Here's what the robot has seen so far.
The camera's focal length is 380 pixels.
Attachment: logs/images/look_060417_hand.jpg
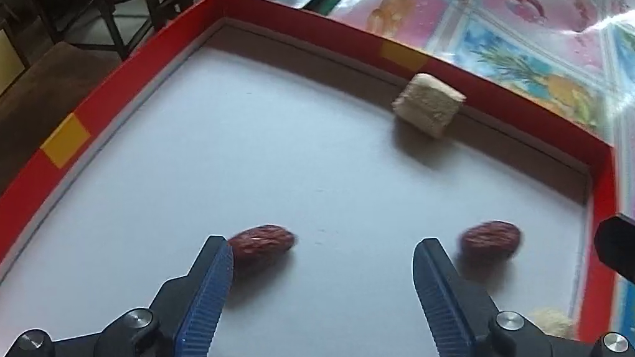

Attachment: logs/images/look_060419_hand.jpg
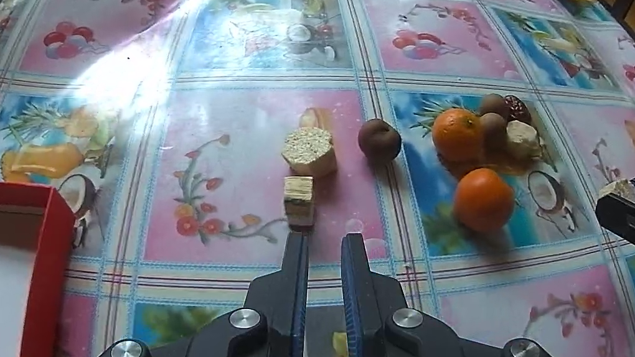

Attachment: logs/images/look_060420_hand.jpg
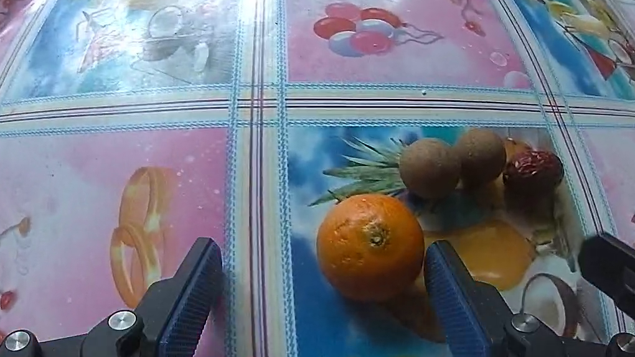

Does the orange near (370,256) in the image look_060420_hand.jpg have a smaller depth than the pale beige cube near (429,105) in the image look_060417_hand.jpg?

Yes

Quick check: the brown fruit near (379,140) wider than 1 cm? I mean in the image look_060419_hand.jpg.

Yes

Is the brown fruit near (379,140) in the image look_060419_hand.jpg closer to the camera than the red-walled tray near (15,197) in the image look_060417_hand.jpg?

No

